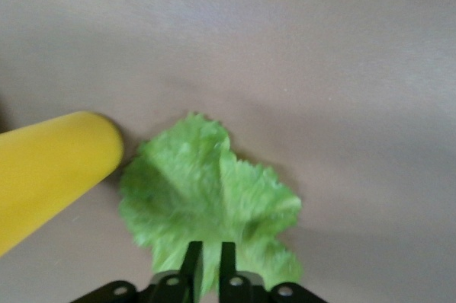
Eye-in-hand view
If a finger tracing straight across the picture must touch the lettuce before the yellow squeeze bottle @ (43, 164), does it start from the right or left?
a) left
b) right
b
If a sonar at the camera pinged, whose echo would come back last, the lettuce or the yellow squeeze bottle @ (43, 164)?
a) the yellow squeeze bottle
b) the lettuce
b
If the photo were rotated 180 degrees, would the lettuce be to the right or left of the yellow squeeze bottle @ (43, 164)?
a) right
b) left
b
Would the lens need a shorter focus distance for the lettuce than for the yellow squeeze bottle @ (43, 164)?
a) yes
b) no
b
